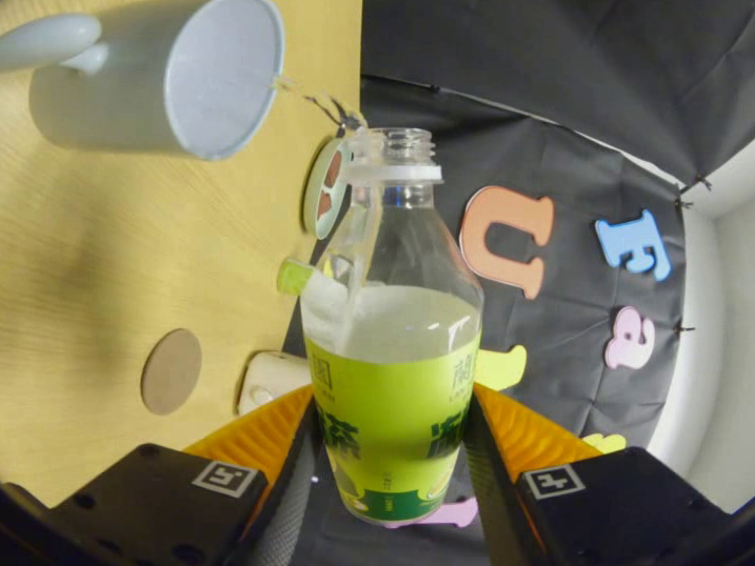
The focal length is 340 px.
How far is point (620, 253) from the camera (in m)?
0.961
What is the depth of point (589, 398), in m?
0.828
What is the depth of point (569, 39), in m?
0.680
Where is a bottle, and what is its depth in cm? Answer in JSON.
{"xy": [391, 306], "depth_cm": 9.1}
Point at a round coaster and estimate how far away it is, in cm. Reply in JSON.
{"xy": [171, 375], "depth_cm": 26.6}
